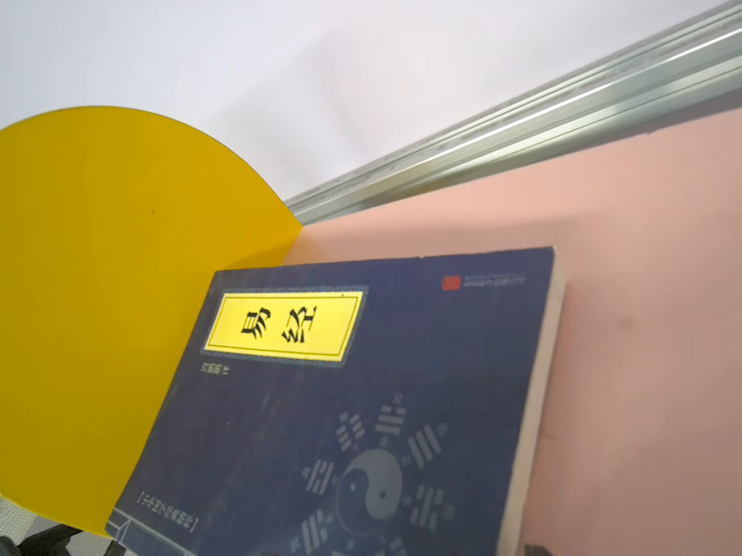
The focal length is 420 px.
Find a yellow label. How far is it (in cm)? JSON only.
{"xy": [297, 326], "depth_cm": 18.6}
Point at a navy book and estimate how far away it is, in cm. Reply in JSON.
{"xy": [342, 439], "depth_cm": 14.4}
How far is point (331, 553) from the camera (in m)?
0.12
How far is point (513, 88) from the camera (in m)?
0.26
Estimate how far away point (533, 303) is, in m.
0.13
